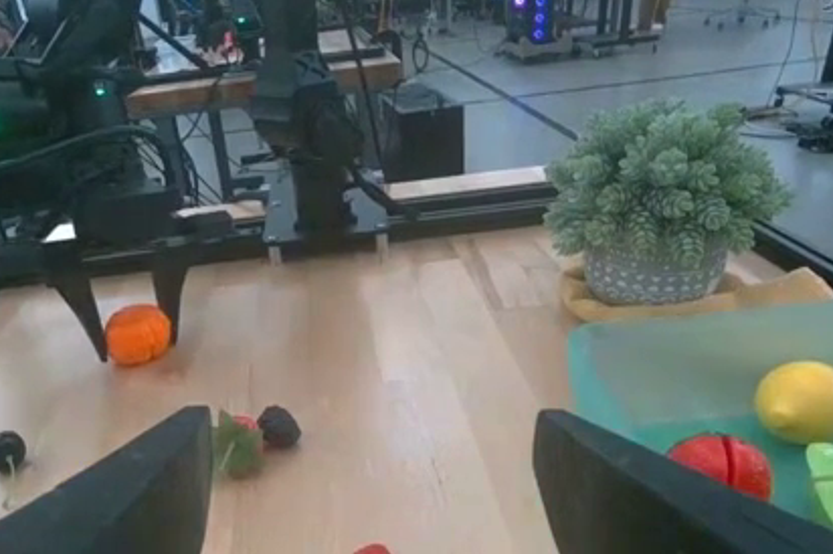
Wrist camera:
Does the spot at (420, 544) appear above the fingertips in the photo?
No.
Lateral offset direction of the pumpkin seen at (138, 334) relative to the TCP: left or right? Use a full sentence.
From the hand's current position, the pumpkin seen at (138, 334) is to the left.
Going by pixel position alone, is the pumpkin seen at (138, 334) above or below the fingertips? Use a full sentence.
The pumpkin seen at (138, 334) appears above the fingertips in the shot.
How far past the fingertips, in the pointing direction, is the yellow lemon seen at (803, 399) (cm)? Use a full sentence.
Projected onto the approach axis, the distance from the fingertips to the yellow lemon seen at (803, 399) comes to 20.5 cm.
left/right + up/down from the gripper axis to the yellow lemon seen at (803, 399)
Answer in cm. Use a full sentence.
The sideways and vertical offset from the gripper's axis to the yellow lemon seen at (803, 399) is 23.8 cm right and 9.3 cm down.
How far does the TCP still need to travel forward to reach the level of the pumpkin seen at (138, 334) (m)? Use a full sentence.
Only counting the approach direction, the pumpkin seen at (138, 334) is forward of the fingertip plane by 0.373 m.
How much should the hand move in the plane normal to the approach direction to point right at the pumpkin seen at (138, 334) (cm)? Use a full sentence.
The sideways and vertical offset from the gripper's axis to the pumpkin seen at (138, 334) is 15.1 cm left and 12.2 cm down.
